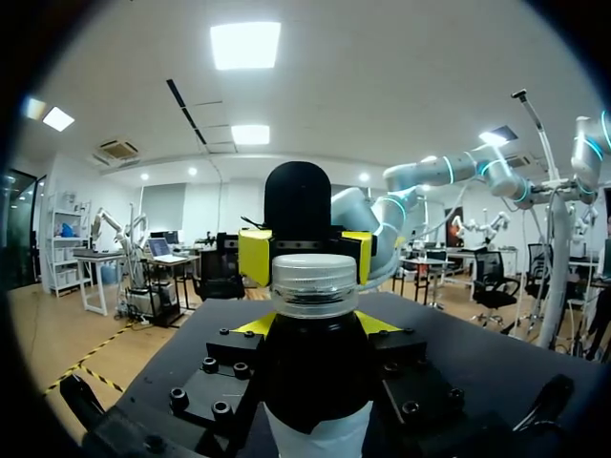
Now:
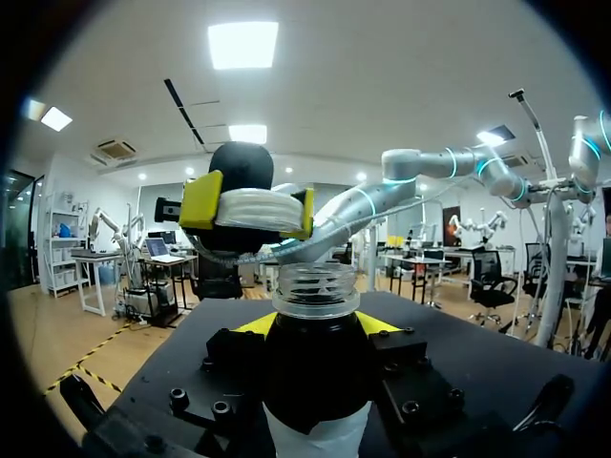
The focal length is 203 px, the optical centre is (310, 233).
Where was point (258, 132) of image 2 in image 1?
[260, 132]
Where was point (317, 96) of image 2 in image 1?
[320, 97]
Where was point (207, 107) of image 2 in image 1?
[210, 107]
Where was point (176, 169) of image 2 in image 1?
[178, 169]
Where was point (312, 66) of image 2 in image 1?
[315, 66]
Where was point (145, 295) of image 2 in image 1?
[147, 295]
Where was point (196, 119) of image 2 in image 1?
[198, 120]
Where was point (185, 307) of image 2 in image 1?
[187, 307]
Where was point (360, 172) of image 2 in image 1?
[362, 172]
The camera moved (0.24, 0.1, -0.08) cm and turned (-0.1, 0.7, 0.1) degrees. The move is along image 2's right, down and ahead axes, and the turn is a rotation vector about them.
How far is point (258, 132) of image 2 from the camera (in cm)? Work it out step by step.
In image 1: (260, 132)
Lens distortion: too large to triangulate
Estimated depth ≈ 251.2 cm
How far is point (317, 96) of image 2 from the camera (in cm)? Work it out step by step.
In image 1: (320, 97)
Lens distortion: too large to triangulate
Estimated depth ≈ 183.1 cm
